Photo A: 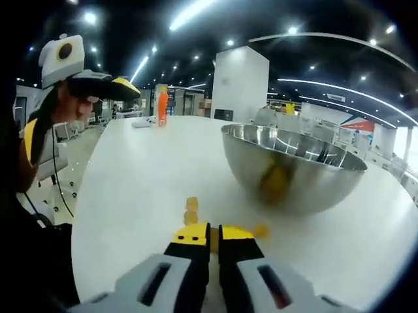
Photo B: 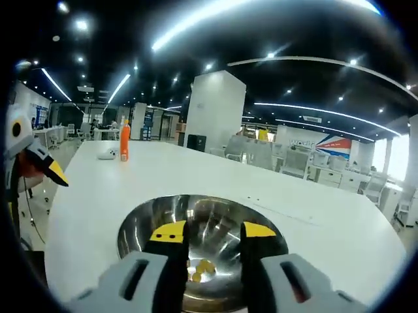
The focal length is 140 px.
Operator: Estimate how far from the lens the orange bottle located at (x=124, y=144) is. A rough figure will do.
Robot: 0.6 m
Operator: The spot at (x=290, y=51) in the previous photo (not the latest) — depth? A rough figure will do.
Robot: 2.3 m
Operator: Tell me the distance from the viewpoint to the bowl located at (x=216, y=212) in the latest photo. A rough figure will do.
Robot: 0.2 m
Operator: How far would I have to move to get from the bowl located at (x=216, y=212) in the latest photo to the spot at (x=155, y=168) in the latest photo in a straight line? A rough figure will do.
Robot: 0.5 m
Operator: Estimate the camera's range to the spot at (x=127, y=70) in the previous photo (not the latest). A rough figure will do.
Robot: 3.9 m
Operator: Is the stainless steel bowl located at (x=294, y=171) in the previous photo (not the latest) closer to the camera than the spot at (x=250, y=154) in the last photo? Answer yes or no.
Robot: Yes
